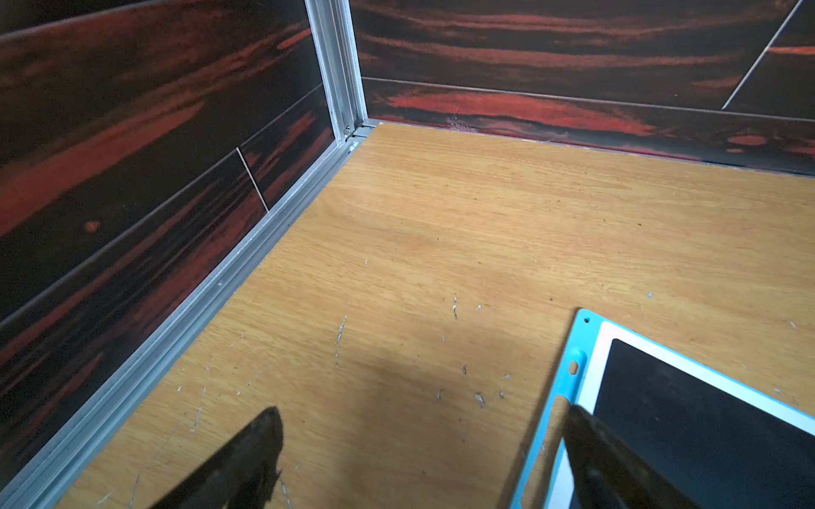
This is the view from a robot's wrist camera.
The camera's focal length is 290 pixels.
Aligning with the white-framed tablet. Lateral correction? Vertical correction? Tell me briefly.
16.7 cm to the right and 6.4 cm down should do it.
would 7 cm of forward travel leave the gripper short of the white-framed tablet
nope
